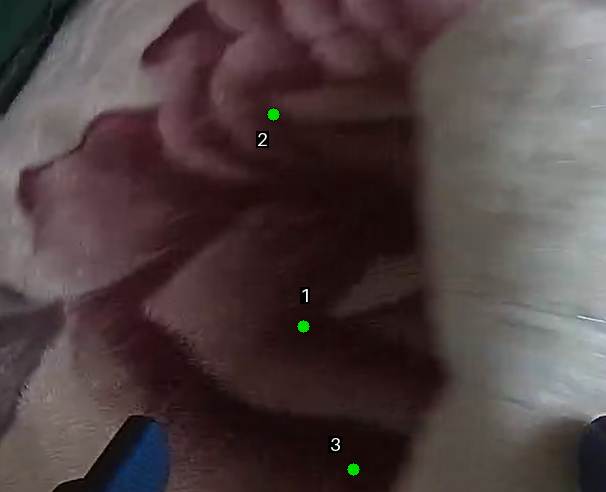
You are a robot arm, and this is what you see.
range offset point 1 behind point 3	3 centimetres
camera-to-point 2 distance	28 centimetres
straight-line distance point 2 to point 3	18 centimetres
